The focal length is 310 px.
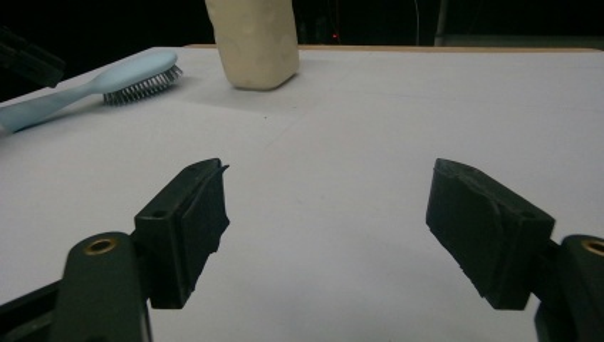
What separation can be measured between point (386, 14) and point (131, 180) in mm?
1641

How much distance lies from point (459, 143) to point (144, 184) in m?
0.25

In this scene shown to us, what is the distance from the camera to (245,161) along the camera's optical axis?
0.26 metres

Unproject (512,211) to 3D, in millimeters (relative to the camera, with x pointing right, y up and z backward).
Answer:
(48, -9, -69)

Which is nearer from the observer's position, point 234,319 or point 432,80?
point 234,319

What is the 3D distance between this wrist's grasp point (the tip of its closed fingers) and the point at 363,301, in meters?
0.07

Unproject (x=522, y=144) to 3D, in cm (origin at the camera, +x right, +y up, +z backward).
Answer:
(16.2, 1.9, -22.6)

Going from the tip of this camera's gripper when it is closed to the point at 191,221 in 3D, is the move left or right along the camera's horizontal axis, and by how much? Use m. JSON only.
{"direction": "left", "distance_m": 0.035}

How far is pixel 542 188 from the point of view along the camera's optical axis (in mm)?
189

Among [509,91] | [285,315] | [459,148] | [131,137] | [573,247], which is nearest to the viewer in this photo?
[573,247]

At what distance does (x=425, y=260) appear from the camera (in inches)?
6.30

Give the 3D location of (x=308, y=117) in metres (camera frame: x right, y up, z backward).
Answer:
(0.007, 0.053, -0.308)

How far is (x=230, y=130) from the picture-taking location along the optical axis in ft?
1.01

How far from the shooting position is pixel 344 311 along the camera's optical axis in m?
0.14

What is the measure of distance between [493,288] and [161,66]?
43.4cm

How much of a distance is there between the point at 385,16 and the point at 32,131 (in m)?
1.61

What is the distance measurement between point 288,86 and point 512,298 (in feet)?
1.14

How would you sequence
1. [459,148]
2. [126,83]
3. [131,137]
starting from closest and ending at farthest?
[459,148] < [131,137] < [126,83]

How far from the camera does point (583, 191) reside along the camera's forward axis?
18.3cm

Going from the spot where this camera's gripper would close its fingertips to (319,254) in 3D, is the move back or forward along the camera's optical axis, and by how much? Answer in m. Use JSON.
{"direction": "forward", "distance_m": 0.059}

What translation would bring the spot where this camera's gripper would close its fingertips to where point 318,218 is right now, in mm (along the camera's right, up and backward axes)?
(2, -23, -81)

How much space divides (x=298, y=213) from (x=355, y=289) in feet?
0.21

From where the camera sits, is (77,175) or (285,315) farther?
(77,175)

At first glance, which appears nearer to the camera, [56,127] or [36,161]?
[36,161]

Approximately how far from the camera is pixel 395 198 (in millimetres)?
199

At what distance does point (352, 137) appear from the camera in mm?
265

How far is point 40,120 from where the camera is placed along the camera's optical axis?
1.276 ft
